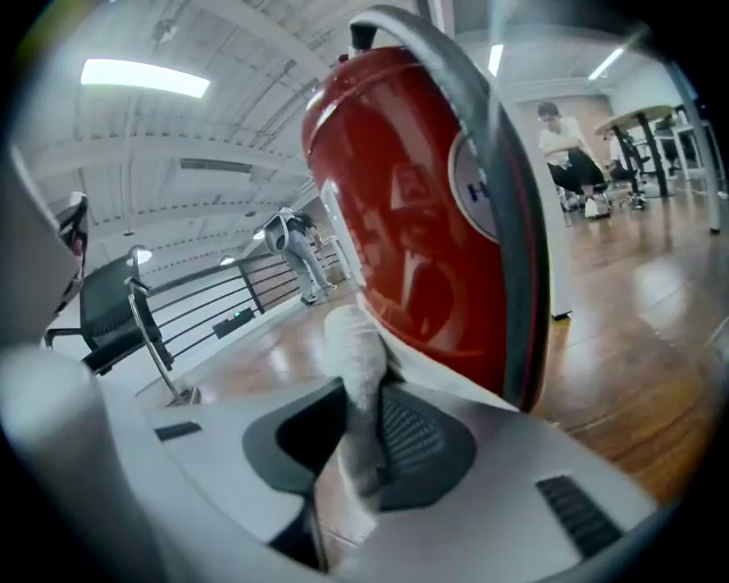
The actual distance between pixel [257, 145] and pixel [306, 354] is close to 3.76 m.
Measured in 3D, the distance from pixel [280, 191] to pixel [214, 211] is 1.85 m.
From where the picture was taken, pixel [214, 211] is about 3.17 m away.
